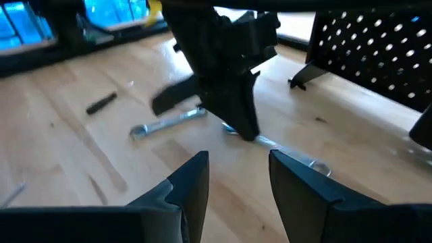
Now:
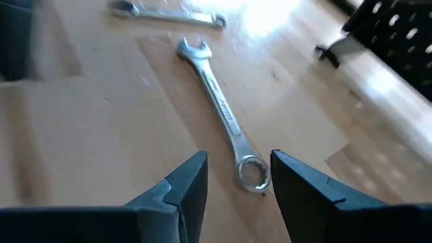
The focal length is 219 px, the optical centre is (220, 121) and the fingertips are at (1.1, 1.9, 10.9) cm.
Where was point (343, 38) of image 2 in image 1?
[303, 67]
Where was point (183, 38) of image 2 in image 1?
[182, 135]
